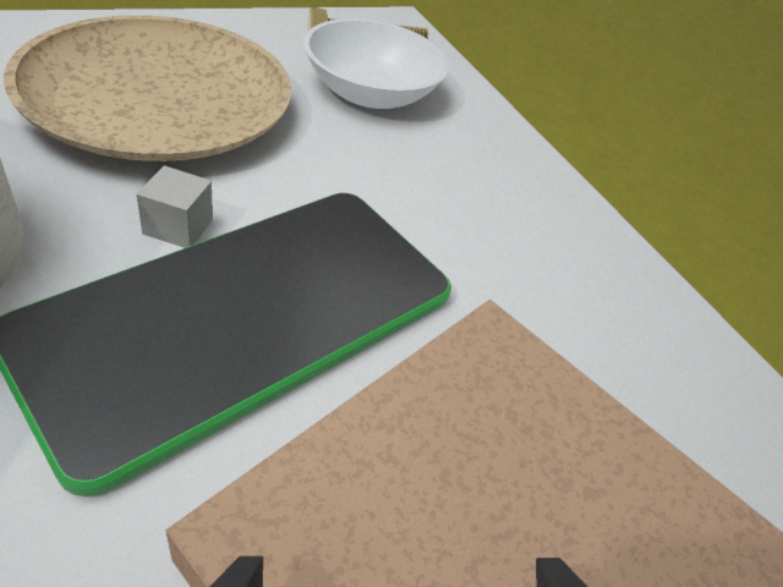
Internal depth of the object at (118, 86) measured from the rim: 1.3 cm
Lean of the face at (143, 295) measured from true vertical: 90 degrees
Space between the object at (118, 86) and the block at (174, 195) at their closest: 1.4 cm
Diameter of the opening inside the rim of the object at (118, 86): 12.6 cm
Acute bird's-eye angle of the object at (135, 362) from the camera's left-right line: 40 degrees
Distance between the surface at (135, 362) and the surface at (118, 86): 18.5 cm
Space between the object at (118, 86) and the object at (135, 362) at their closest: 4.3 cm
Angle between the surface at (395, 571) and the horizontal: 0 degrees
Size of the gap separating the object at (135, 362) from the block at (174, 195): 0.4 cm
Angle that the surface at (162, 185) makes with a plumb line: 90 degrees
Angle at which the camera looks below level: 46 degrees
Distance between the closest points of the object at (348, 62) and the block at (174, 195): 11.0 cm
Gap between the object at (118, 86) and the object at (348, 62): 1.5 cm
